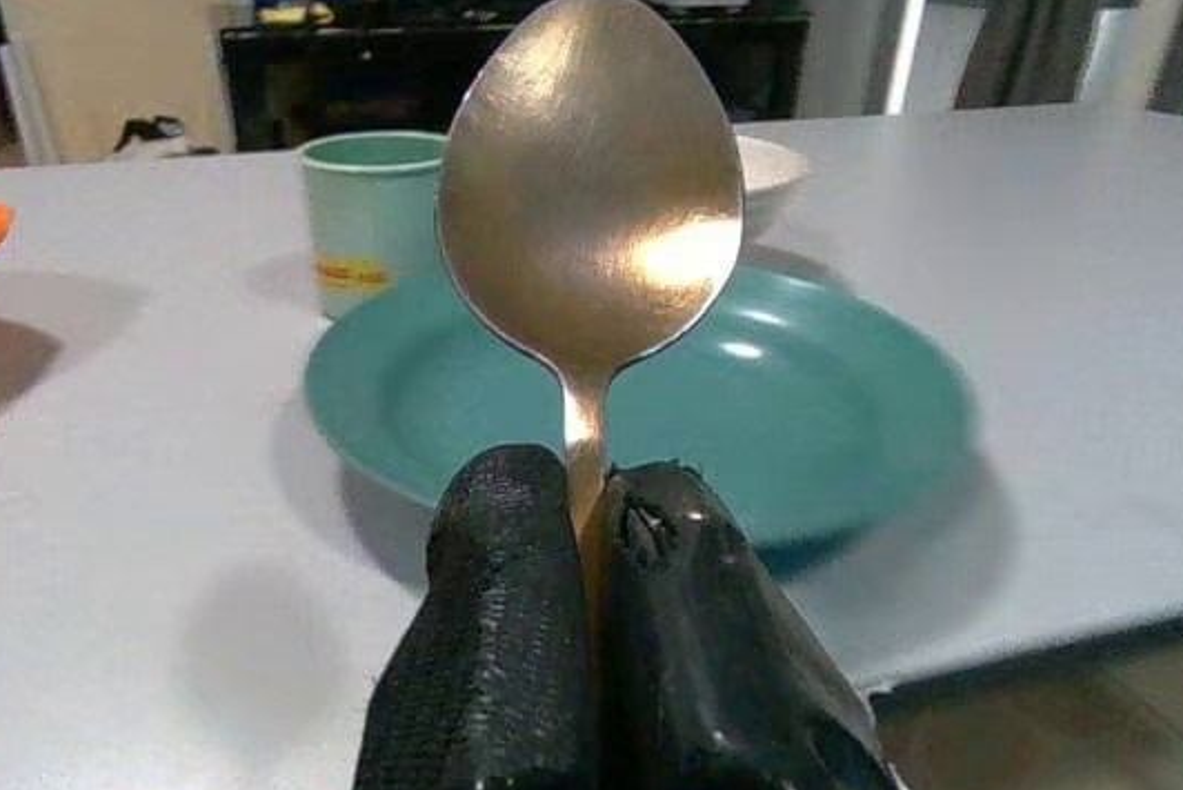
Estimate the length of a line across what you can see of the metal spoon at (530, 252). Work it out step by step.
Real span: about 3.8 cm
Opposite edges: (437, 210), (695, 326)
Apparent span = sqrt((695 - 437)^2 + (326 - 210)^2) = 283 px
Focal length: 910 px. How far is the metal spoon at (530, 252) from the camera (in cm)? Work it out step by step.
Depth = focal length * real span / apparent span = 910 * 3.8 / 283 = 12.2 cm
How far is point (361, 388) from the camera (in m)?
0.330
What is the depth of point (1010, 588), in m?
0.269
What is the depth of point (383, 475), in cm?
27.1
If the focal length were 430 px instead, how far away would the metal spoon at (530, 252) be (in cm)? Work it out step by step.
Depth = focal length * real span / apparent span = 430 * 3.8 / 283 = 5.8 cm
